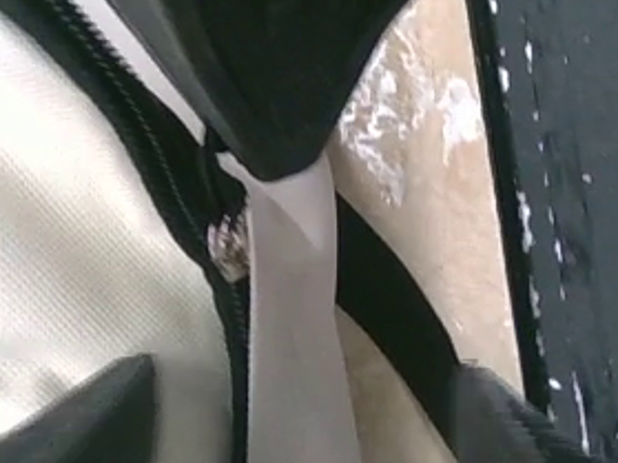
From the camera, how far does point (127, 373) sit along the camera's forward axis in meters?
0.14

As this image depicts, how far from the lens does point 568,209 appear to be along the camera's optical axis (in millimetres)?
254

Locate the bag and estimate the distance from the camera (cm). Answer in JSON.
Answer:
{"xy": [291, 371], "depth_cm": 16.7}

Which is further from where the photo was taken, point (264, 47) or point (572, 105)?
point (572, 105)

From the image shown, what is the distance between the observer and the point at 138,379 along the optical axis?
0.14m

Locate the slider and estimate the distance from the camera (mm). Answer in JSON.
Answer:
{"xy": [222, 240], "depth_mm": 150}

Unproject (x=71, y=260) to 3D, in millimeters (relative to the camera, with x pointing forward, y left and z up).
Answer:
(146, 39, -5)

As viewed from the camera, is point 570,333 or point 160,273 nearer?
point 160,273

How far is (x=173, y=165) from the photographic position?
5.73 inches

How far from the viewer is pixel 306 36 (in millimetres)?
110

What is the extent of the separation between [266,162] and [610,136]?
15.9 centimetres

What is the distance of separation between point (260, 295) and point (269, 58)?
5.7 cm

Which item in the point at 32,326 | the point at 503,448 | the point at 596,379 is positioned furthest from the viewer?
the point at 596,379

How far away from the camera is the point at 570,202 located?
0.25 metres

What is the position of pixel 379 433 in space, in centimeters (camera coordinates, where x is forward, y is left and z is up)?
(25.8, -2.1, -6.1)

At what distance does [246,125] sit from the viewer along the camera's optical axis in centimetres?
11.6

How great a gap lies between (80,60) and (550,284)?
16.3 centimetres

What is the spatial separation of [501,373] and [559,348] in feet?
0.06

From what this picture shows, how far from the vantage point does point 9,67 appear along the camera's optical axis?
0.465 ft
